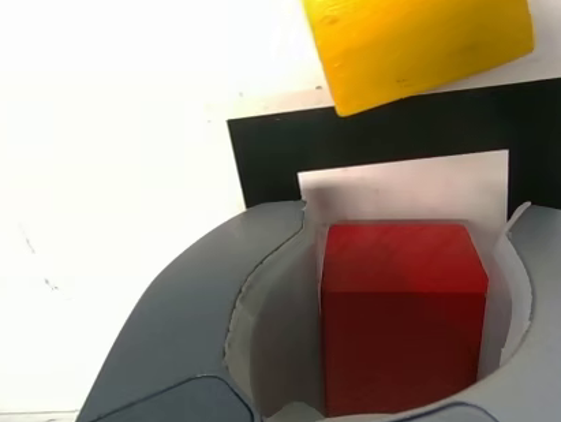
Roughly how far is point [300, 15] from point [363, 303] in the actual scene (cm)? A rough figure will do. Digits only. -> 8
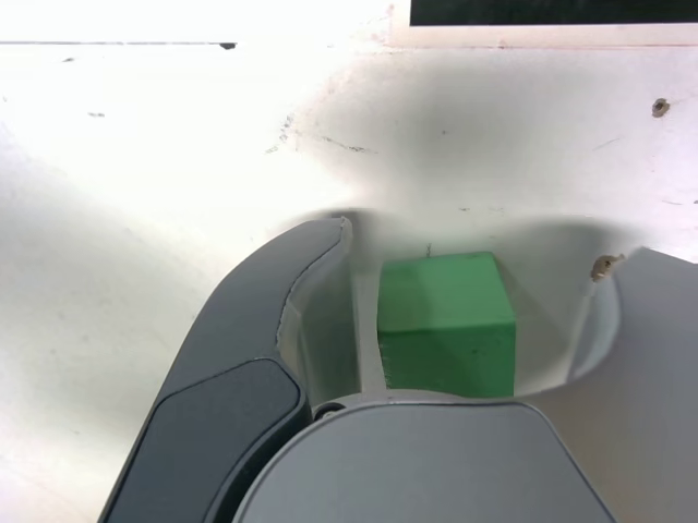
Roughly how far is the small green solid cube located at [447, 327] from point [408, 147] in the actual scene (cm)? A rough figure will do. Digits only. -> 6
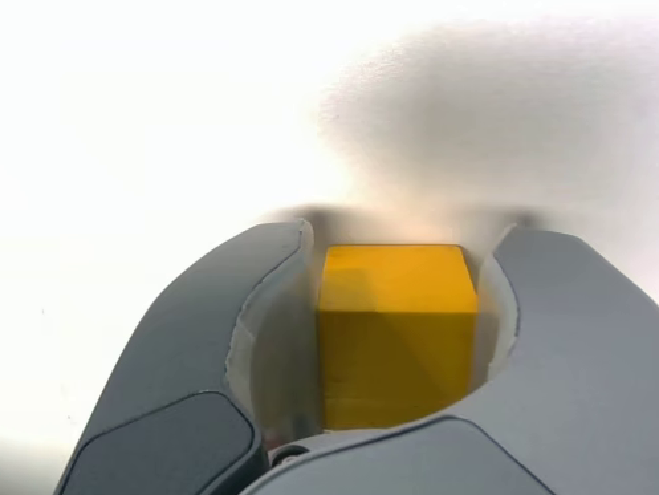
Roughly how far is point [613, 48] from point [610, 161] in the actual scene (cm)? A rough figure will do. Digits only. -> 3
